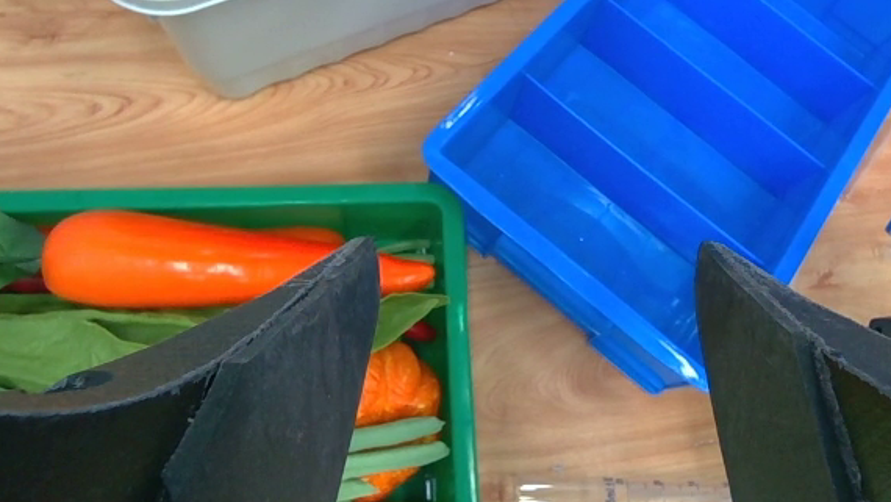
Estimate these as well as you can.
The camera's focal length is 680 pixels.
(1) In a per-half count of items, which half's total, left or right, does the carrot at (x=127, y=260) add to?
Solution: left
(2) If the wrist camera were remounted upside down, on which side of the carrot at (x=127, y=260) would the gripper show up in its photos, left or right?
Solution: left
